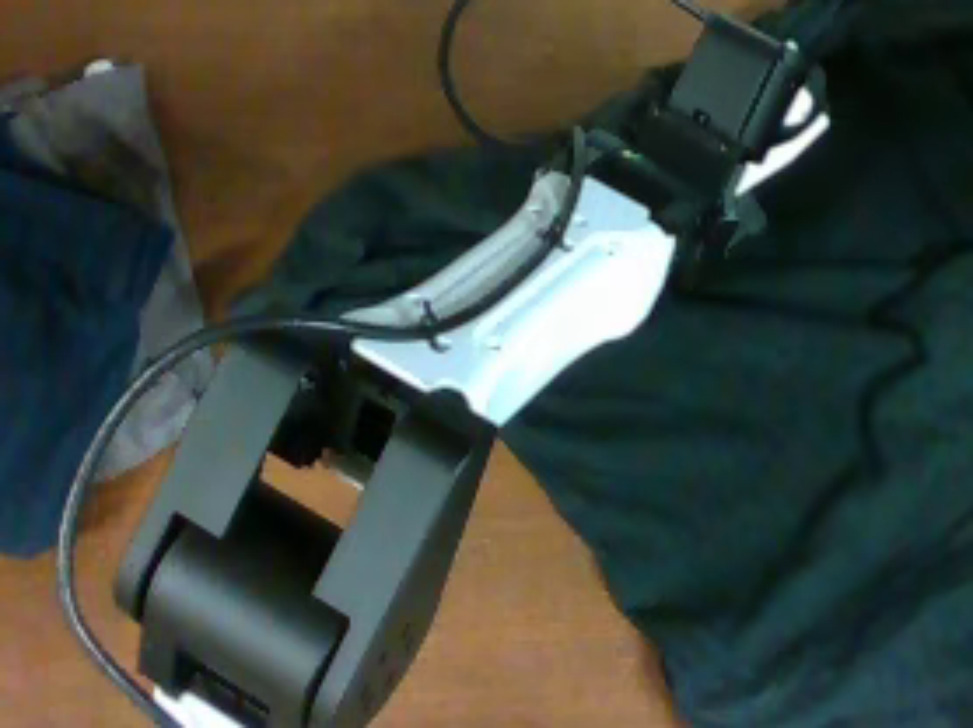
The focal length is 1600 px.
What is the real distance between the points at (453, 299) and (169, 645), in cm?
15.1
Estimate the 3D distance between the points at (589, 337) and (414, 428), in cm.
15.0
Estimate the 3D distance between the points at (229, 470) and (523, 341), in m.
0.11
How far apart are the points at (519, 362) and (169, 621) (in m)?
0.15
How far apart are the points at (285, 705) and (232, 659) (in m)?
0.02
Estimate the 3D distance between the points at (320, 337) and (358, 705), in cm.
12.1
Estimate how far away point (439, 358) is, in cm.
54.3
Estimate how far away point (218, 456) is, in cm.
52.1
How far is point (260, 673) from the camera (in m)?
0.52
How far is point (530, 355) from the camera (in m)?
0.58
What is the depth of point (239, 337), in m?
0.52
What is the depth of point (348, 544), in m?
0.51
